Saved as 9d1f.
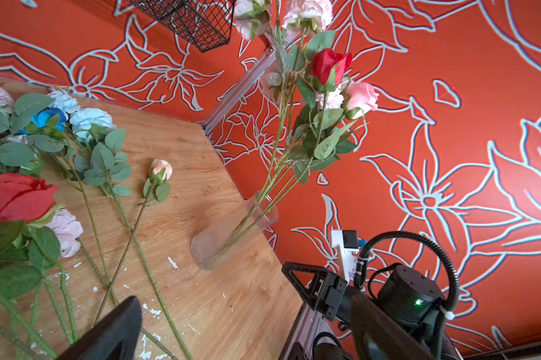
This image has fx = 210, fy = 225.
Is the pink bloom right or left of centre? right
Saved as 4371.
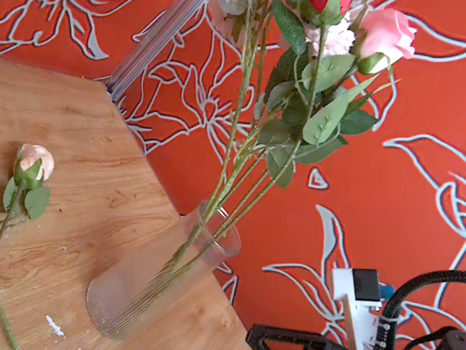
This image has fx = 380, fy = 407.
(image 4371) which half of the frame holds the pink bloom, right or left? right
